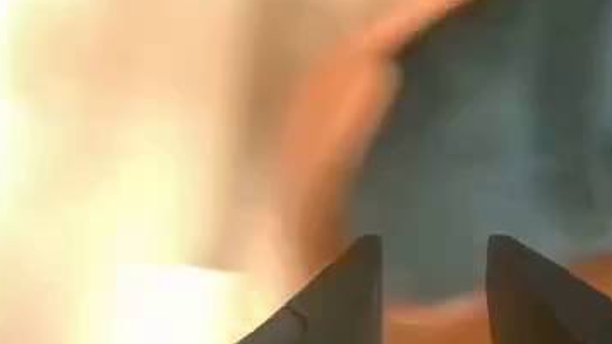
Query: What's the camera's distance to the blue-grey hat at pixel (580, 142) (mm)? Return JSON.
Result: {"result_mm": 194}
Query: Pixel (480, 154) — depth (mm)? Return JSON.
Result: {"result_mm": 202}
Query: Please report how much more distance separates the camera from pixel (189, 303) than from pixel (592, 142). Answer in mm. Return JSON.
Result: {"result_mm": 46}
